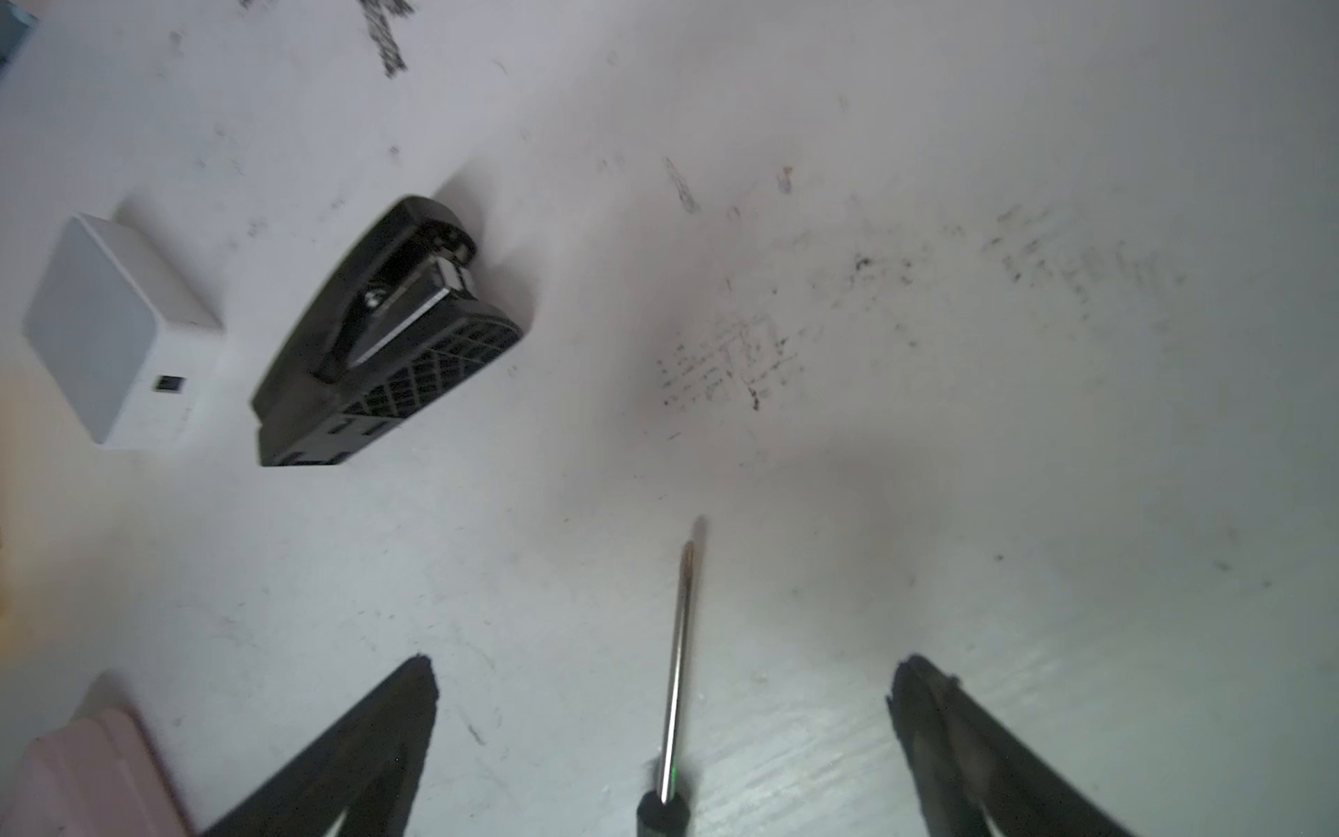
**What's the physical length of the black stapler? I need it in millimeters. Format: JSON**
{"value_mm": 95}

**The screwdriver — depth? I need it in millimeters. Format: JSON**
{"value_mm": 139}

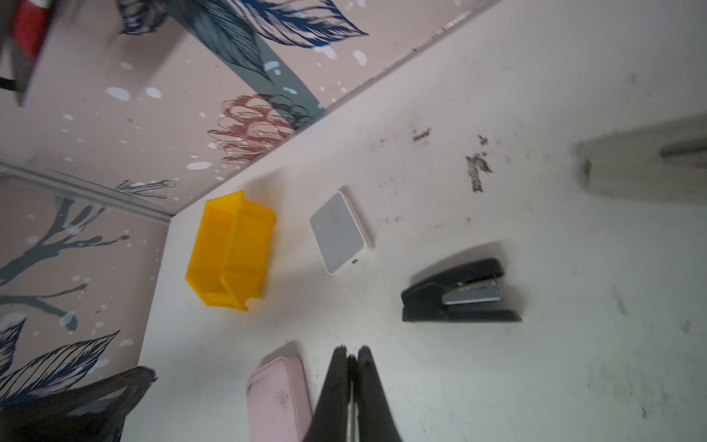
**The yellow bin — depth? I need it in millimeters. Format: JSON**
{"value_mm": 387}

